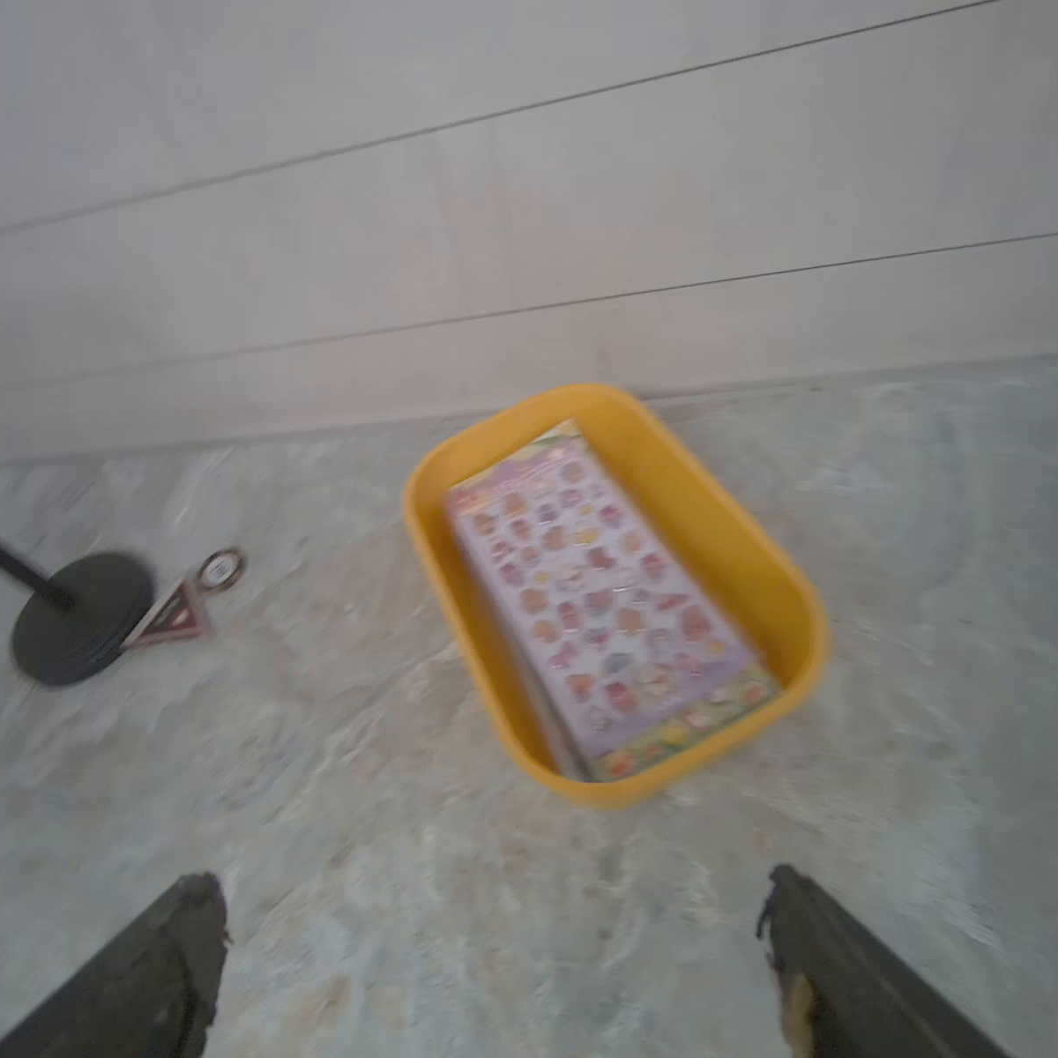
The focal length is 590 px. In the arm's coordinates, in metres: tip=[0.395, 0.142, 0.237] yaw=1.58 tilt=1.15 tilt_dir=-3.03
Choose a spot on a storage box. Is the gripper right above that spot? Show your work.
Storage box: at (711, 494)
Spot straight below the gripper: (607, 1005)
Gap right in the image ≈ 0.089 m
Gap up in the image ≈ 0.217 m
Image right, in the arm's axes = (cos(yaw), sin(yaw)) = (cos(1.58), sin(1.58)) = (-0.009, 1.000)
Image up, in the arm's axes = (-sin(yaw), cos(yaw)) = (-1.000, -0.009)
Move = gap right × image right + gap up × image up = 0.089 × (-0.009, 1.000) + 0.217 × (-1.000, -0.009) = (-0.218, 0.087) m
Target = tip + move = (0.395, 0.142) + (-0.218, 0.087) = (0.177, 0.229) m
Distance to move = √((-0.218)² + 0.087²) = 0.235 m
Lined up (within 0.02 m)? 0.235 ≥ 0.02, so no
